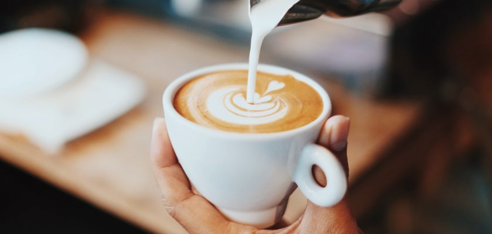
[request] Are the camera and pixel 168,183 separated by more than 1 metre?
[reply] Nope
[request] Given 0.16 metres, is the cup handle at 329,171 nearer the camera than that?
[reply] Nope
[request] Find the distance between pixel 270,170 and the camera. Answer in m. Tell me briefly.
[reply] About 0.369 metres from the camera.
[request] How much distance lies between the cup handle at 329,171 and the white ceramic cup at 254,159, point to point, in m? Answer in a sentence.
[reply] I get 0.039 metres.
